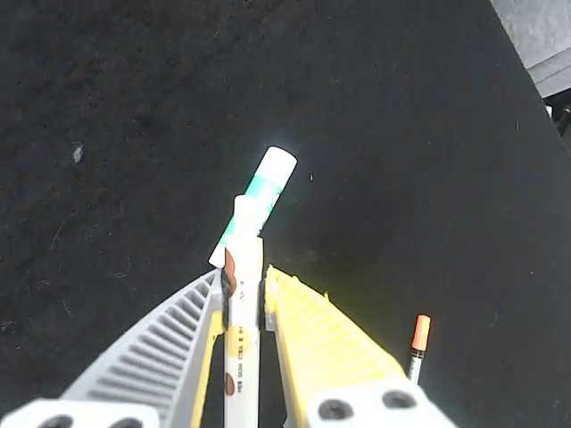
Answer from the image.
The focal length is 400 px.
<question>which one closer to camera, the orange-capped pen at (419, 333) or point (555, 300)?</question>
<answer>The orange-capped pen at (419, 333)</answer>
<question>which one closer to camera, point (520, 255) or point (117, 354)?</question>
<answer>Point (117, 354)</answer>
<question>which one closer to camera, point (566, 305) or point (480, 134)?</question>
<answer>Point (480, 134)</answer>
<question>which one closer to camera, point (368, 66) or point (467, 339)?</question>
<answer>Point (368, 66)</answer>
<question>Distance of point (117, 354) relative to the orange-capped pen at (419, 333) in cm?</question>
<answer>27.9 cm</answer>
